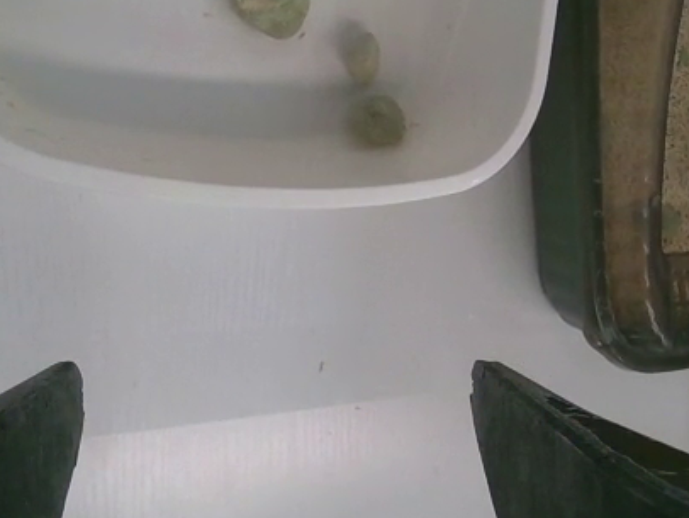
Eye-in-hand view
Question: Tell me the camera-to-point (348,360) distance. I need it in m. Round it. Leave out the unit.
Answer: 0.38

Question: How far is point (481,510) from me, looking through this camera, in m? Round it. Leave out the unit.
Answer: 0.44

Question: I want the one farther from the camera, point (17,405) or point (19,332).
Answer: point (19,332)

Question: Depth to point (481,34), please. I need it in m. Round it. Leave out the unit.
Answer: 0.34

